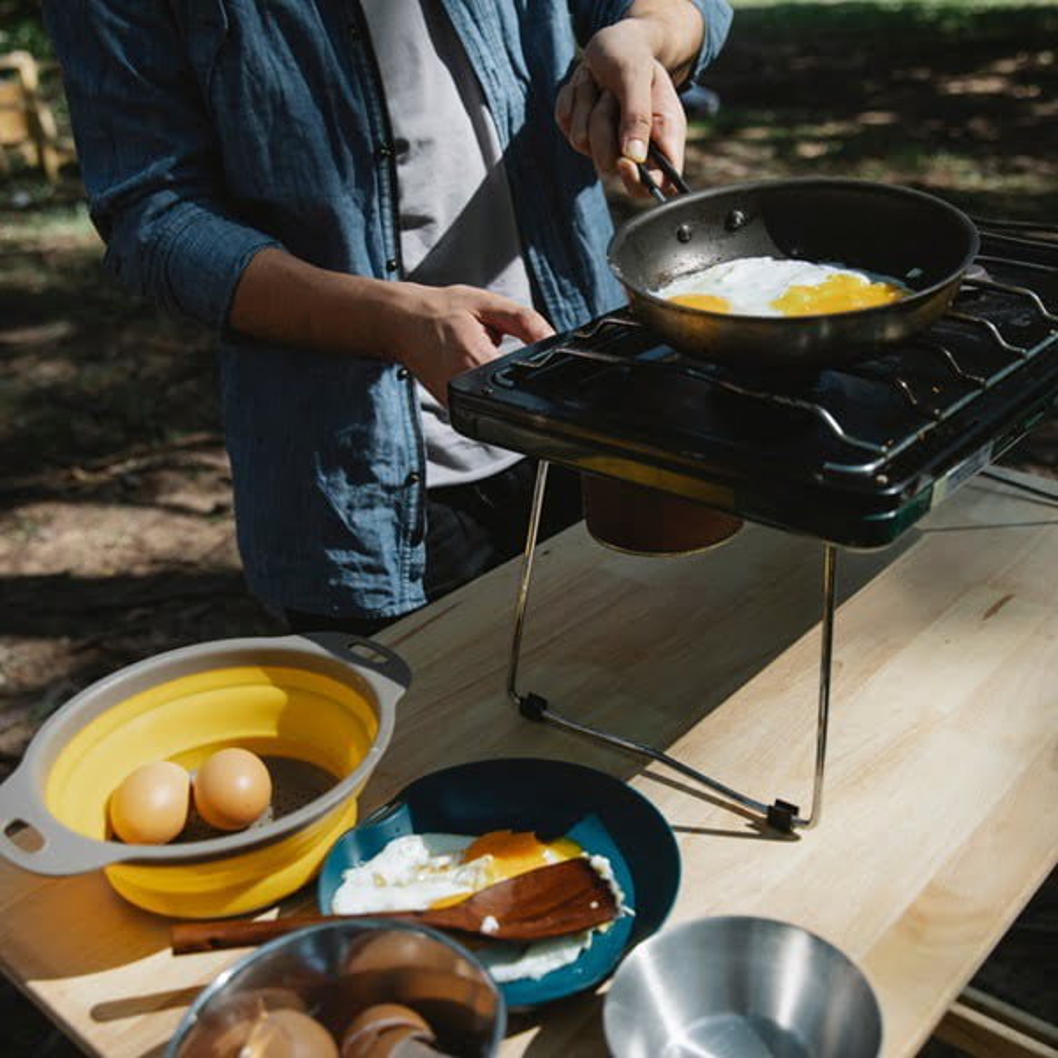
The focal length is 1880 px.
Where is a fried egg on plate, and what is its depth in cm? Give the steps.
Position in the image: (466, 877)
Endpoints: (342, 873), (628, 912)
Size in the image = √((628 - 342)² + (912 - 873)²) = 289 px
True size ≈ 17.2 cm
Depth = focal length × true size / size in the image = 1880 × 17.2 / 289 = 111.9 cm
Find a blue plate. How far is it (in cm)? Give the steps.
Position in the image: (551, 819)
Endpoints: (381, 808), (678, 882)
Size in the image = √((678 - 381)² + (882 - 808)²) = 306 px
True size ≈ 19.0 cm
Depth = focal length × true size / size in the image = 1880 × 19.0 / 306 = 116.7 cm
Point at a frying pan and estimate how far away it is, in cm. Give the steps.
Position in the image: (794, 233)
Endpoints: (610, 265), (974, 254)
Size in the image = √((974 - 610)² + (265 - 254)²) = 364 px
True size ≈ 24.6 cm
Depth = focal length × true size / size in the image = 1880 × 24.6 / 364 = 127.1 cm
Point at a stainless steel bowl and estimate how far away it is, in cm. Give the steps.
Position in the image: (741, 995)
Endpoints: (607, 995), (875, 998)
Size in the image = √((875 - 607)² + (998 - 995)²) = 268 px
True size ≈ 14.8 cm
Depth = focal length × true size / size in the image = 1880 × 14.8 / 268 = 103.8 cm
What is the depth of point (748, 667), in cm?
136.0
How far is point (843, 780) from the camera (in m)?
1.232
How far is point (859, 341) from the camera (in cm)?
109.8
